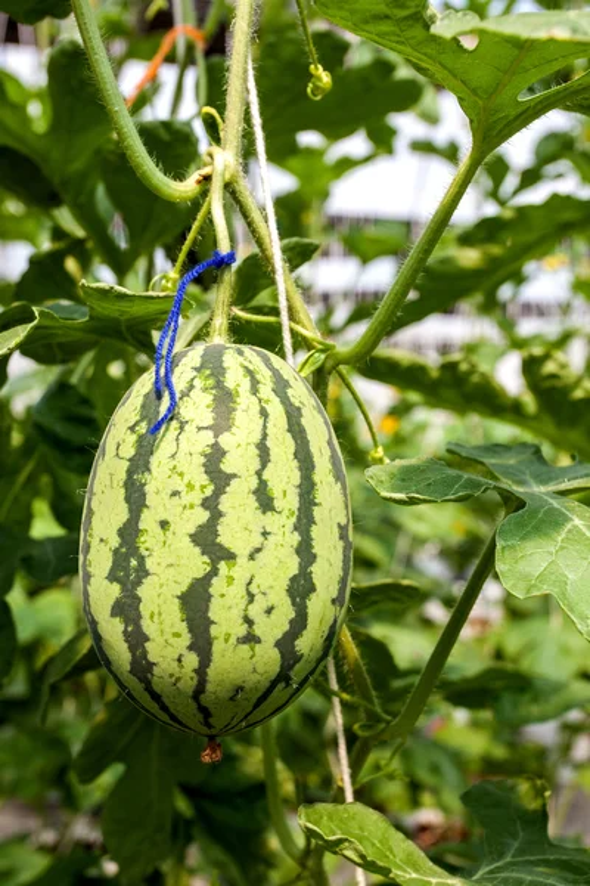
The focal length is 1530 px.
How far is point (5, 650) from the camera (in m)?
1.084
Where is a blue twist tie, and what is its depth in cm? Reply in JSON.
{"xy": [174, 332], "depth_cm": 78.2}
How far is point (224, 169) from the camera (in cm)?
79.6
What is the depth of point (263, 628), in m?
0.729
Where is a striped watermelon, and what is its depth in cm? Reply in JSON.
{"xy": [217, 542], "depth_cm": 72.6}
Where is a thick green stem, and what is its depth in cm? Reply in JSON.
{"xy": [443, 647], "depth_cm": 90.3}
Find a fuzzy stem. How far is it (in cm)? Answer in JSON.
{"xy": [409, 269], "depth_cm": 85.5}
